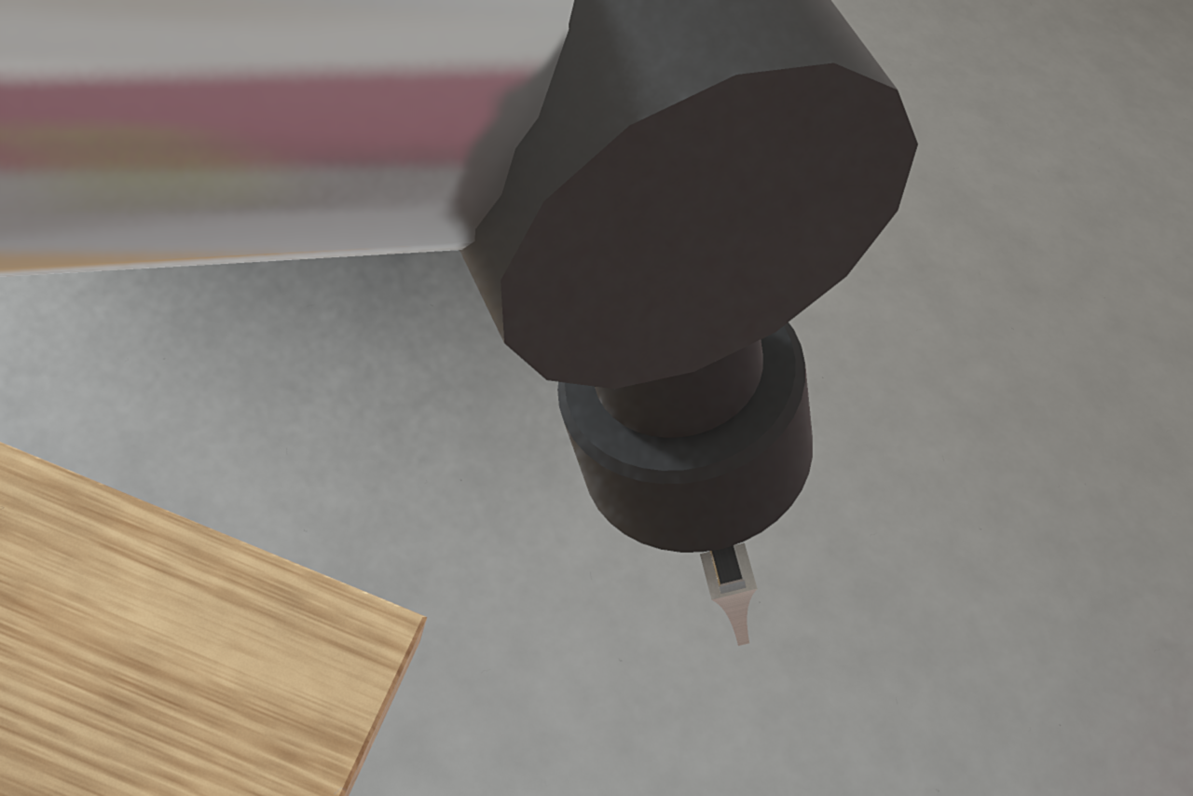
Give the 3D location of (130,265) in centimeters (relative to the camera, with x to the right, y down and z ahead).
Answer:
(-8.8, -2.5, 27.1)

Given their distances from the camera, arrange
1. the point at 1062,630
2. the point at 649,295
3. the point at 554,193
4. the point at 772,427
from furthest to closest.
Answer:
the point at 1062,630 > the point at 772,427 > the point at 649,295 > the point at 554,193

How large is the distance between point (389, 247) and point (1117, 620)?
168.4 cm

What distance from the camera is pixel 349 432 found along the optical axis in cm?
169.6

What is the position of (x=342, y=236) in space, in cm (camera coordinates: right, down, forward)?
(-5.0, -3.2, 28.3)

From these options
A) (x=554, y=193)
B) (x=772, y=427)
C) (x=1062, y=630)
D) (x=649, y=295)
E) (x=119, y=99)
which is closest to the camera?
(x=119, y=99)

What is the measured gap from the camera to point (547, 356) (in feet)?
1.066

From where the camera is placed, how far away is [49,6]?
0.739ft

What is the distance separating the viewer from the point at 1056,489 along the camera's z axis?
1.908 m

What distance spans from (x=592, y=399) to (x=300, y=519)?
1.221 m

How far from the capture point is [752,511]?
1.458ft

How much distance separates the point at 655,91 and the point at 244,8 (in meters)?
0.078

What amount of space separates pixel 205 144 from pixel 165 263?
3.7 centimetres

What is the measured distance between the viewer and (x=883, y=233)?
2142 mm

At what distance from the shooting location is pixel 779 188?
30.9 cm

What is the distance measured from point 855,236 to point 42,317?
5.033 feet

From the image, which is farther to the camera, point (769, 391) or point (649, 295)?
point (769, 391)

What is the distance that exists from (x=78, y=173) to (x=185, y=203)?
0.066 ft

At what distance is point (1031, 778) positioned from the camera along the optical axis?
1.628 meters

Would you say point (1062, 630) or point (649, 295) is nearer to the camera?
point (649, 295)

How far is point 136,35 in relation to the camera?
234mm

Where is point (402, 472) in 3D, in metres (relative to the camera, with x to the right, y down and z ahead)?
(-0.228, 0.087, 1.680)
